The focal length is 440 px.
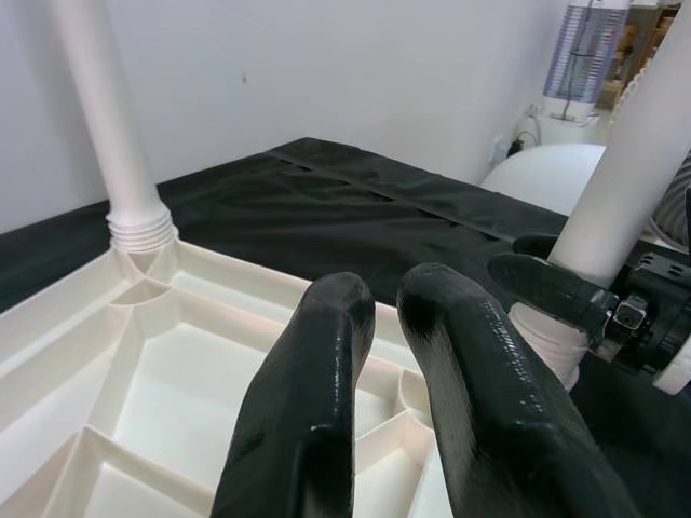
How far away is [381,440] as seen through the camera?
9.50 inches

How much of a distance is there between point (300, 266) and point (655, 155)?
29.6cm

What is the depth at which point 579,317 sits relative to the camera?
22.6cm

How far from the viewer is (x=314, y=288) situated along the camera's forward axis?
0.090 metres

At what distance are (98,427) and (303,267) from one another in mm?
218

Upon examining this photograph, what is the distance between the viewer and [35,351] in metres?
0.296

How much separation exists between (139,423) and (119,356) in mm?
57

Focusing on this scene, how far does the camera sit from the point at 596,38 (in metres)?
1.250

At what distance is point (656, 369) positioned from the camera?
0.222 meters

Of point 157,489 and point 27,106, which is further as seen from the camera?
point 27,106

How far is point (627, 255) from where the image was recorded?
0.778ft

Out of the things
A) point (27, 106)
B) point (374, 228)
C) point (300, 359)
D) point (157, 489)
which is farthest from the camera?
point (374, 228)

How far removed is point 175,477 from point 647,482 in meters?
0.269

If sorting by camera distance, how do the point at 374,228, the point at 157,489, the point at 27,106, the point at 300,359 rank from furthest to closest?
1. the point at 374,228
2. the point at 27,106
3. the point at 157,489
4. the point at 300,359

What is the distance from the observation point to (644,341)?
220 mm

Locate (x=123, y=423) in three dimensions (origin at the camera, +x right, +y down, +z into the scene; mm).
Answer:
(-137, 100, 258)

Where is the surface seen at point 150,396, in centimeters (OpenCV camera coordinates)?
(-13.0, 9.0, 27.9)

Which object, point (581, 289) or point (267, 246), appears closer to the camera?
point (581, 289)

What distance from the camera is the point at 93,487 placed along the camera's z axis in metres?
0.223

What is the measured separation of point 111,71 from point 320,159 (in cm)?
41.6

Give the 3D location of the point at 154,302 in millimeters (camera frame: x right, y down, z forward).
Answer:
(-150, 35, 330)

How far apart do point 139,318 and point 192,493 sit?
15.2 cm

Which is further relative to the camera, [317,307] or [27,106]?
[27,106]
